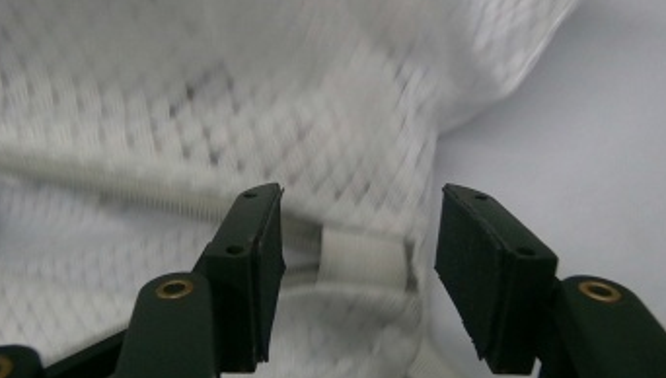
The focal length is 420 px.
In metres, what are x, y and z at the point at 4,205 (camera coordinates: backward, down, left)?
(-0.162, 0.007, 0.129)

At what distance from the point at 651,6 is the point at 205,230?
20.7 cm

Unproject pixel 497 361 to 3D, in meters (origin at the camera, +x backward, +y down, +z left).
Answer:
(-0.074, 0.031, -0.029)

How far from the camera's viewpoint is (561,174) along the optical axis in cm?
14.2

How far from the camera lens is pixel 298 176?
0.13 metres

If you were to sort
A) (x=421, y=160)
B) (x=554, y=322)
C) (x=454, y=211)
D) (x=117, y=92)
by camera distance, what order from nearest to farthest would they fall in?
(x=554, y=322)
(x=454, y=211)
(x=421, y=160)
(x=117, y=92)

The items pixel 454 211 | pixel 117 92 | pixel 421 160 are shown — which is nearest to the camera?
pixel 454 211

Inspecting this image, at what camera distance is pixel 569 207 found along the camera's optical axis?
13.4 centimetres

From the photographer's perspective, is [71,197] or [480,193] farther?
[71,197]

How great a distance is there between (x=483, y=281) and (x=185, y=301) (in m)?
0.05

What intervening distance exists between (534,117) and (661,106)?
4.3 cm

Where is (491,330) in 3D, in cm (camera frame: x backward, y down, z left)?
(-7.5, 2.5, -2.8)

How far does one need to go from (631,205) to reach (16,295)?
0.683 ft

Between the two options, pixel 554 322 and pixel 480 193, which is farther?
pixel 480 193

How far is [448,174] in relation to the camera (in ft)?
0.47

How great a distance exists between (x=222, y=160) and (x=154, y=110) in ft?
0.13

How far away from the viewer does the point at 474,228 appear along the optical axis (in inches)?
3.27

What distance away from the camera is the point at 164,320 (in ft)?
0.20

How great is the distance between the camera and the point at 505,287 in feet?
0.24

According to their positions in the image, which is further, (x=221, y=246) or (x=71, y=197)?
(x=71, y=197)

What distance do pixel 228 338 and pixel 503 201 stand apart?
0.10 metres

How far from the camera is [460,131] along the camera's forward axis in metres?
0.16

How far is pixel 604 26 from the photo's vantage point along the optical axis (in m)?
0.18
